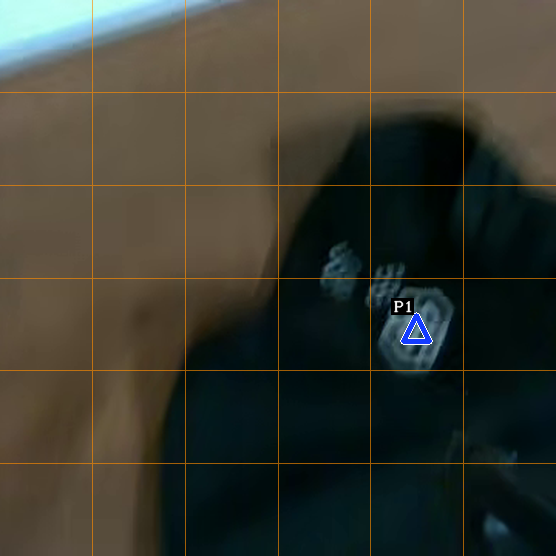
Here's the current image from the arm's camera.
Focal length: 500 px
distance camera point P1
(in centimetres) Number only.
17.7
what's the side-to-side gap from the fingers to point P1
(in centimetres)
right: 6.9
